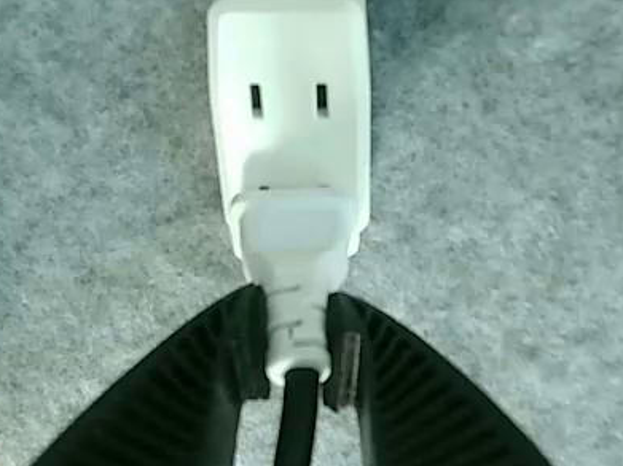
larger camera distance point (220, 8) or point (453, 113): Point (453, 113).
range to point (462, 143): 15cm.
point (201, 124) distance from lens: 16cm.
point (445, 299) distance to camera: 17cm.
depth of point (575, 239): 16cm.
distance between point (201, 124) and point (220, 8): 4cm.
